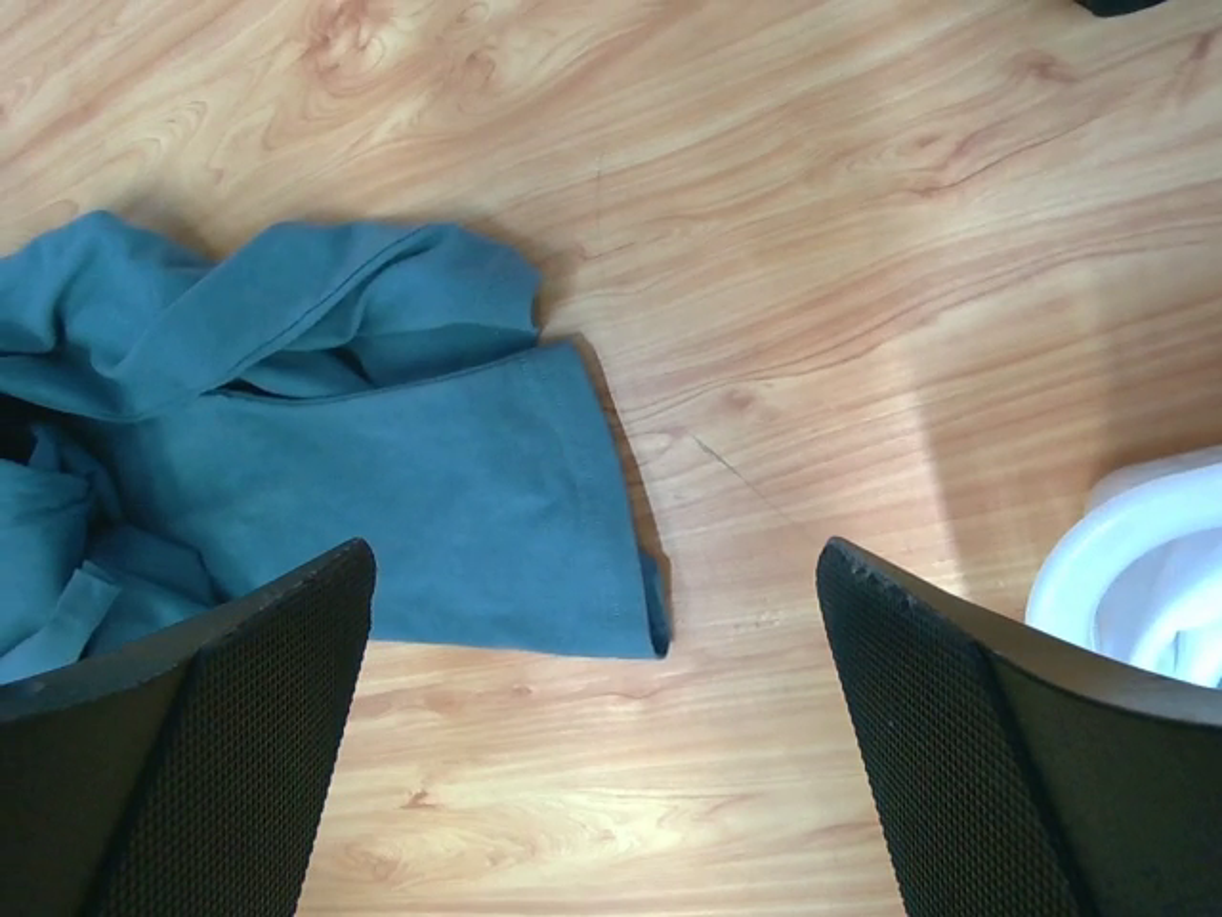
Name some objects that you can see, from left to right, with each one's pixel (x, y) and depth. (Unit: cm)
- teal cloth: [184, 432]; 36.6 cm
- white plastic container: [1137, 581]; 18.5 cm

